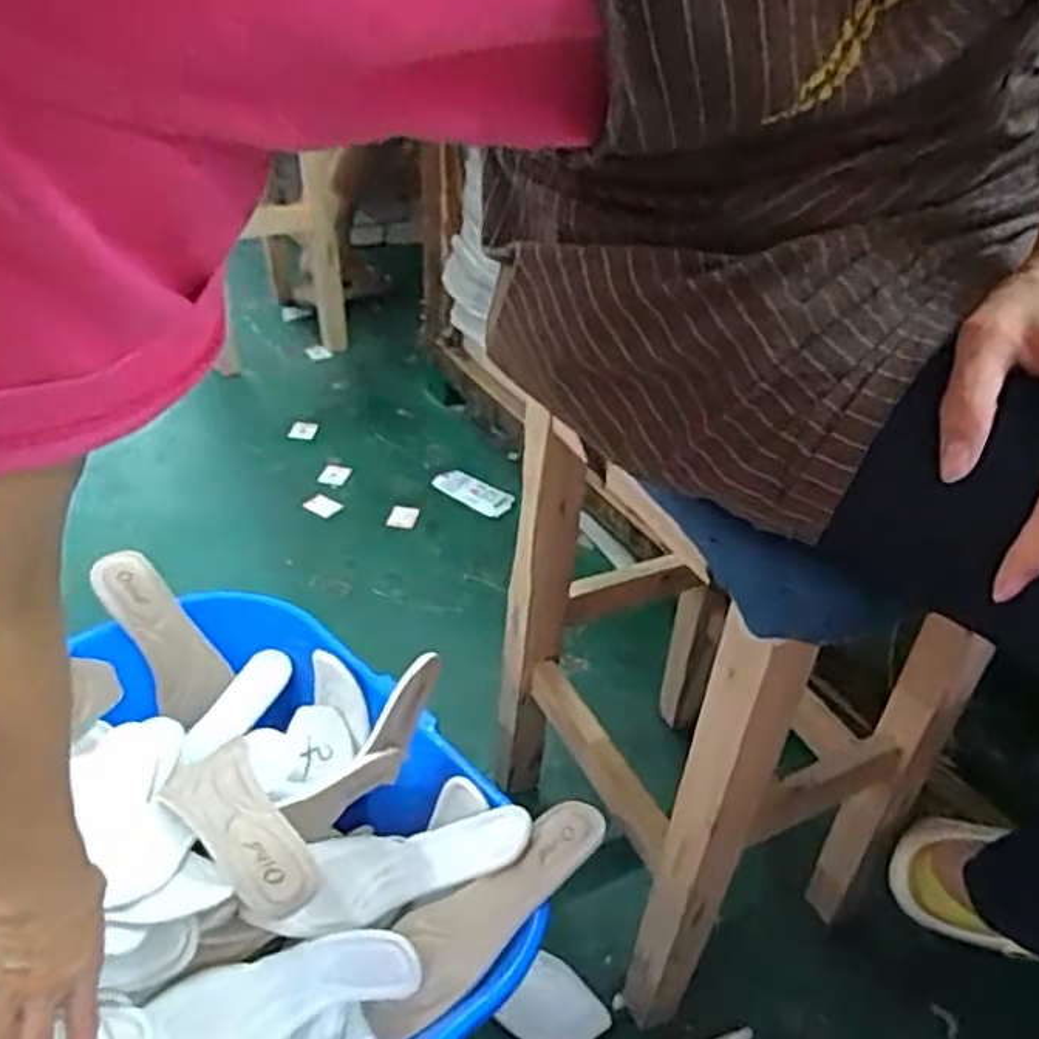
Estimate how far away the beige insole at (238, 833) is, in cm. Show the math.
Endpoints: (197, 762), (292, 915)
Actual span ≈ 13.3 cm
Apparent span = √((292 − 197)² + (915 − 762)²) = 180 px
Focal length ≈ 860 px
Depth = focal length × actual span / apparent span = 860 × 13.3 / 180 = 63.5 cm
